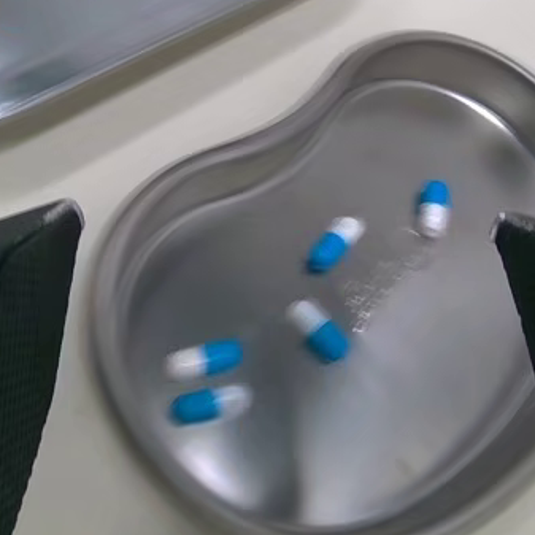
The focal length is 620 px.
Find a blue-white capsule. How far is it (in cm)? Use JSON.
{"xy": [346, 230], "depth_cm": 18.9}
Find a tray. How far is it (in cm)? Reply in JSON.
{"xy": [375, 453], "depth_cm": 16.4}
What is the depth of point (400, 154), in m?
0.211
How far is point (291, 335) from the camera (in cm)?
17.4
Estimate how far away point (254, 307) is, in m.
0.176
